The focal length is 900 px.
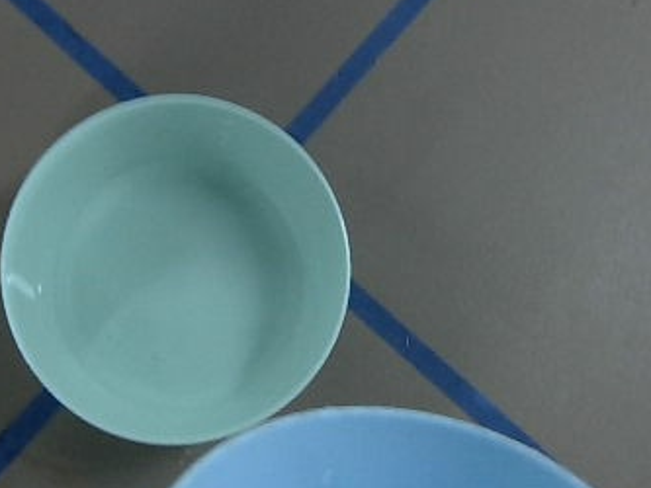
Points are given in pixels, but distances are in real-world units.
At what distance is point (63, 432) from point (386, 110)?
0.186m

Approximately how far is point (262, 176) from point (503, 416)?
0.444 feet

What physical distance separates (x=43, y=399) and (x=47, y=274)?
1.89 inches

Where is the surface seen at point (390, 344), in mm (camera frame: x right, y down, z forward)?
(26, 40, 364)

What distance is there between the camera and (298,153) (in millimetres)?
329

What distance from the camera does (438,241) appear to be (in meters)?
0.377

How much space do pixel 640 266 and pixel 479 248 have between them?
6.9cm

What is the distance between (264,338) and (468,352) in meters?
0.083

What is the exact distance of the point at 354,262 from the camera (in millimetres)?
371

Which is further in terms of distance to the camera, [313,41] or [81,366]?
[313,41]

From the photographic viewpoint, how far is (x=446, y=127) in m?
0.389

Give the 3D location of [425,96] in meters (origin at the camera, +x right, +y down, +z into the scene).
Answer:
(0.043, -0.064, 0.391)

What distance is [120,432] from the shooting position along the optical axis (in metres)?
0.301

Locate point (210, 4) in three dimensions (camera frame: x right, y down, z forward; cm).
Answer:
(-5.0, -10.4, 38.7)

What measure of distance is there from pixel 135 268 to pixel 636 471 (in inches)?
8.46

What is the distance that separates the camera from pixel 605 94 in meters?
0.403

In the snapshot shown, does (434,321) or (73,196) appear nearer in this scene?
(73,196)

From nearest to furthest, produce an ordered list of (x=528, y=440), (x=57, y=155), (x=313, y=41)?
(x=57, y=155) < (x=528, y=440) < (x=313, y=41)

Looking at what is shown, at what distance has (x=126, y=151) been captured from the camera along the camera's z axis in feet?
1.110

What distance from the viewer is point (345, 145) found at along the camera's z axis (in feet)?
1.250

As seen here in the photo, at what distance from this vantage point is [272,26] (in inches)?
15.31

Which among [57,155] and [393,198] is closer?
[57,155]

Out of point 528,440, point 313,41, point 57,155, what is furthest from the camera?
point 313,41
